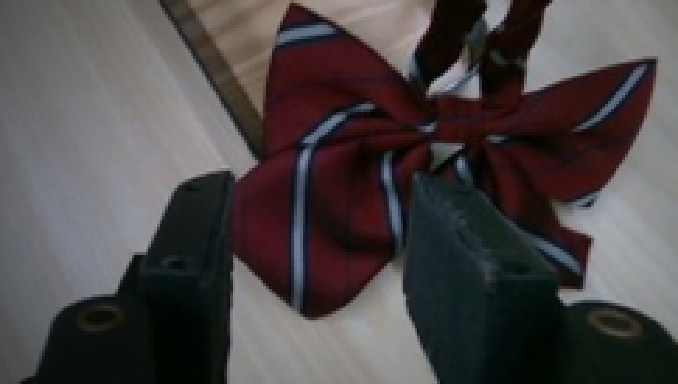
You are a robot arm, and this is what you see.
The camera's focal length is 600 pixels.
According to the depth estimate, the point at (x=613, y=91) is 21.5 cm from the camera.
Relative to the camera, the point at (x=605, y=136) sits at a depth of 22.1 cm.
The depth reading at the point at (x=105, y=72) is 25.3 cm.
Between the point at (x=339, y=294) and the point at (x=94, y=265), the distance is 10.3 cm.
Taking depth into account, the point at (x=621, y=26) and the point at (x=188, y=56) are 18.2 cm apart.
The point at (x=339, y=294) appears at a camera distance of 22.7 cm.
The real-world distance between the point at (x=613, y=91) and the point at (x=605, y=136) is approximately 1.6 cm.
